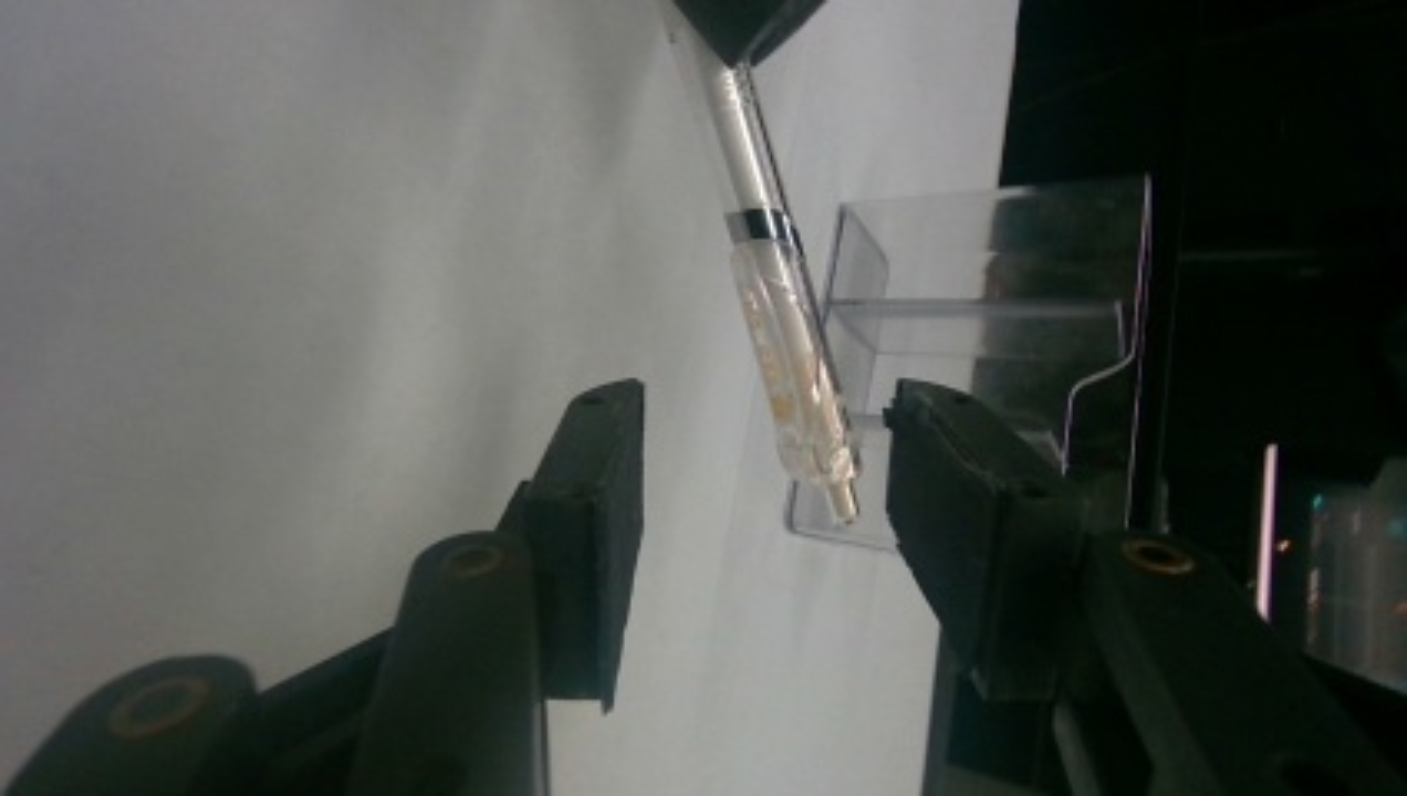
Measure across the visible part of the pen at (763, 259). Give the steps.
True size ≈ 1.2 cm
Edge pixels: (736, 267), (800, 250)
Size in the image = √((800 - 736)² + (267 - 250)²) = 66 px
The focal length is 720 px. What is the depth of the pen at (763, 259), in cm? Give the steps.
Distance = focal length · true size / size in the image = 720 · 1.2 / 66 = 13.1 cm
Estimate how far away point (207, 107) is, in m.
0.095
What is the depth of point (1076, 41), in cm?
129.0
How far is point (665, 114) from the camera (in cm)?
17.9
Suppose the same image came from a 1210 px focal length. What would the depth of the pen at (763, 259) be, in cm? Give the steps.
Distance = focal length · true size / size in the image = 1210 · 1.2 / 66 = 22.0 cm
